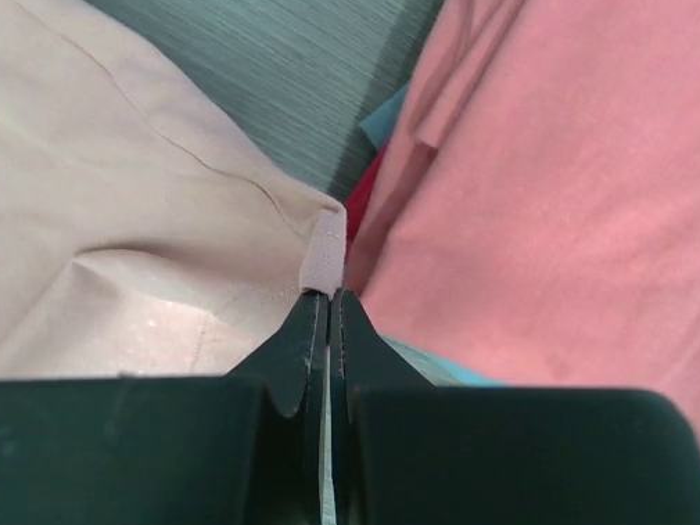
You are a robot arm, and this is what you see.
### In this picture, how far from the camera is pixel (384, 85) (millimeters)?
275

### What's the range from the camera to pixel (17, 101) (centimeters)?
20.9

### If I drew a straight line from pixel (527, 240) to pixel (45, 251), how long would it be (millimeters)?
206

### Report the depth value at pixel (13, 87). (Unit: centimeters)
20.8

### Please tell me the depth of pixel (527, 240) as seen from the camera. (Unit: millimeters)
236

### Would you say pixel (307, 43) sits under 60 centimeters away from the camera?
Yep

